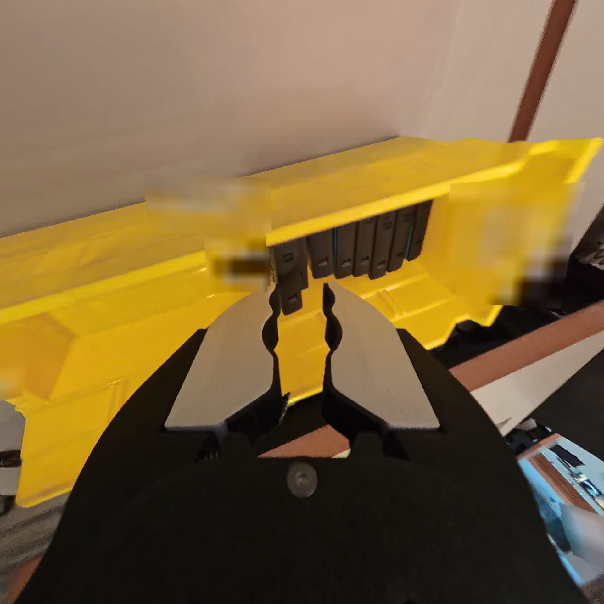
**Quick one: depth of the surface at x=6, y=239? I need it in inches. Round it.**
about 5 in

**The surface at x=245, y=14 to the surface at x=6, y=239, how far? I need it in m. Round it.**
about 0.16 m

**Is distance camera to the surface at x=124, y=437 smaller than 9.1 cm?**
yes

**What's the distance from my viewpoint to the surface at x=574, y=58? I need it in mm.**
about 175 mm

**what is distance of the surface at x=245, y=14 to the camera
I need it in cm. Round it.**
about 11 cm

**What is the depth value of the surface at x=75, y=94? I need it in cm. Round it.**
about 11 cm

